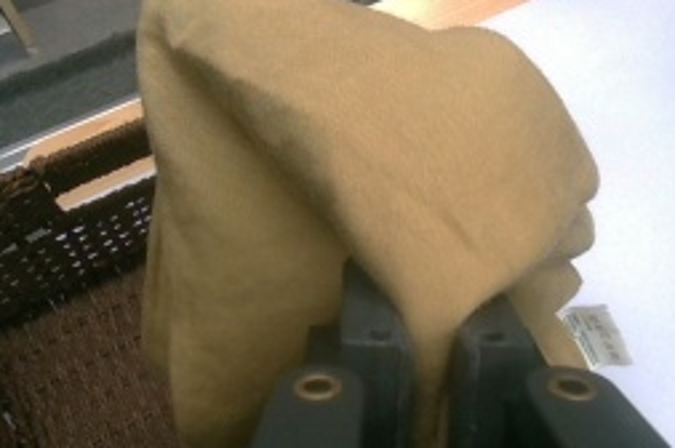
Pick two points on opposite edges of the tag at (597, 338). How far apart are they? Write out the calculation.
Physical size ≈ 4.3 cm
Edge pixels: (581, 308), (612, 364)
Size in pixels = √((612 − 581)² + (364 − 308)²) = 64 px
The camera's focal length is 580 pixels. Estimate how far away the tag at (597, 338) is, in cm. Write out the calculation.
Distance = focal length × physical size ÷ size in pixels = 580 × 4.3 ÷ 64 = 39.0 cm
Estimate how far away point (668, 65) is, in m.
0.537
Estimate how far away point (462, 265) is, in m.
0.089
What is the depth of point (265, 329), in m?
0.109
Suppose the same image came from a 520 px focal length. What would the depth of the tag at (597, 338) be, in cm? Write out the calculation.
Distance = focal length × physical size ÷ size in pixels = 520 × 4.3 ÷ 64 = 34.9 cm
